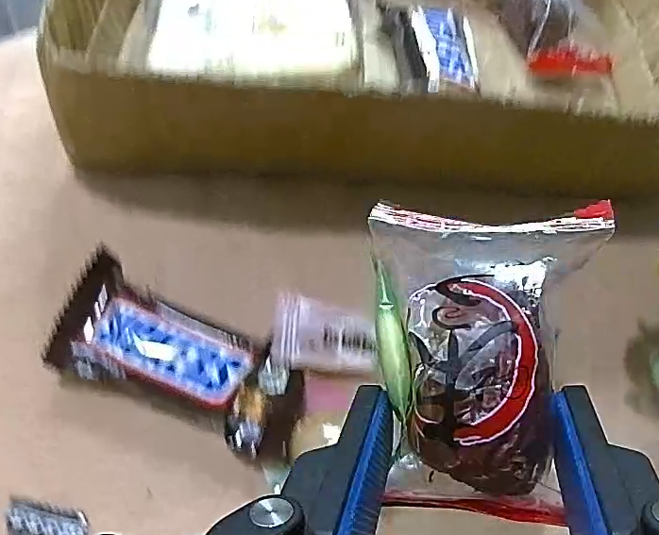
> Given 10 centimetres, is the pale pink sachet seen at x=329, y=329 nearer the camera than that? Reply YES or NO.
NO.
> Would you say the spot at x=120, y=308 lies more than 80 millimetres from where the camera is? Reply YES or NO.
YES.
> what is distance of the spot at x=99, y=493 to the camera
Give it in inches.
Roughly 6.4 inches.
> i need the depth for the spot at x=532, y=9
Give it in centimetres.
Roughly 24.1 centimetres.
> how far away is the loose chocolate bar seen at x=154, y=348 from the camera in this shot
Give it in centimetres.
Roughly 16.7 centimetres.
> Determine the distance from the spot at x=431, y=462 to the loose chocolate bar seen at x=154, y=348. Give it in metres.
Roughly 0.094 metres.
